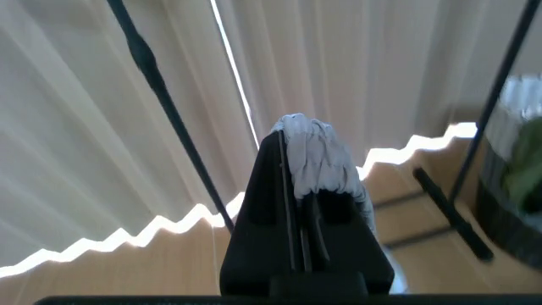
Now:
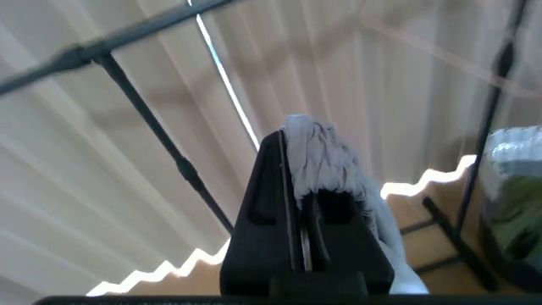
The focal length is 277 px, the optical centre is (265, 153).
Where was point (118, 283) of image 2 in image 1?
[60, 251]
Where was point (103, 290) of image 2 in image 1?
[42, 258]
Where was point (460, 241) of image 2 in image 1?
[453, 212]
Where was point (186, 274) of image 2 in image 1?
[145, 245]
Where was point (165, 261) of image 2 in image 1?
[120, 228]
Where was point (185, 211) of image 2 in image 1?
[147, 163]
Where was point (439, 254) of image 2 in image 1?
[430, 226]
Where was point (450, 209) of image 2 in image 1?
[442, 181]
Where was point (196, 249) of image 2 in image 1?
[158, 215]
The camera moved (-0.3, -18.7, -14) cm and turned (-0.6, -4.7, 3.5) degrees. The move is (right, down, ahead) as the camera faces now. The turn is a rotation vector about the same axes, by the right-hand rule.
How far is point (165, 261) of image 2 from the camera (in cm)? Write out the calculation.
In image 1: (120, 228)
Lens distortion: small
With the camera's turn undone = (120, 228) rotated by (0.6, 4.7, -3.5) degrees = (153, 230)
Disparity in y = 230 − 261 = -31 px
Pixels from centre = 230 − 153 = 77 px
Depth = (focal length × move down − pixels from centre × move ahead) / disparity = (277 × (-18.7) − 77 × (-14)) / (-31) = (-5179.9 − (-1078)) / (-31) = -4101.9 / (-31) = 132.3 cm
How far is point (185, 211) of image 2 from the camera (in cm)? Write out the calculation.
In image 1: (147, 163)
Lens distortion: small
With the camera's turn undone = (147, 163) rotated by (0.6, 4.7, -3.5) degrees = (174, 166)
Disparity in y = 166 − 211 = -45 px
Pixels from centre = 166 − 153 = 13 px
Depth = (focal length × move down − pixels from centre × move ahead) / disparity = (277 × (-18.7) − 13 × (-14)) / (-45) = (-5179.9 − (-182)) / (-45) = -4997.9 / (-45) = 111.1 cm
